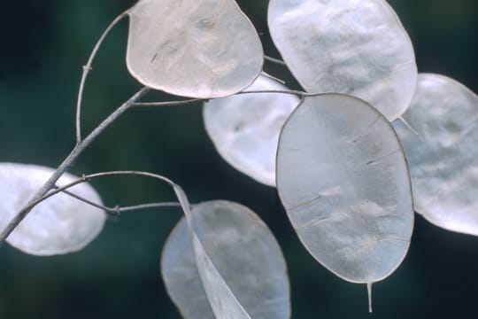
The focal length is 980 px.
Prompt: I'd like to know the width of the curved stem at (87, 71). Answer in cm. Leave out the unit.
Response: 0.1

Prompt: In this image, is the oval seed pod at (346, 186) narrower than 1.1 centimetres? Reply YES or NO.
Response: NO.

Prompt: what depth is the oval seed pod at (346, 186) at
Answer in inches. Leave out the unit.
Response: 7.8

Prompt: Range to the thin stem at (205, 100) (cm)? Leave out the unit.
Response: 20.0

